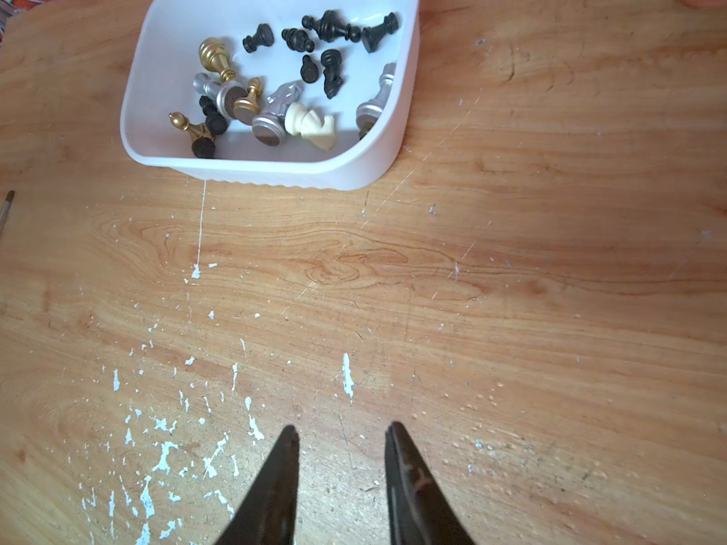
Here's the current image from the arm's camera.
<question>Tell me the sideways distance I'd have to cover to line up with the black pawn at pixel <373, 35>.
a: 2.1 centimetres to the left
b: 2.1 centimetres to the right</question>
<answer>b</answer>
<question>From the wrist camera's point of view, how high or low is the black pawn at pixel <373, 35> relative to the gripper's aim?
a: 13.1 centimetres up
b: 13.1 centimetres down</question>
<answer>a</answer>
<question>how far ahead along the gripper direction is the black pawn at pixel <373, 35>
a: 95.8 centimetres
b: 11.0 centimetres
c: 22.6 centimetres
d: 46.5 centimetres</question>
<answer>c</answer>
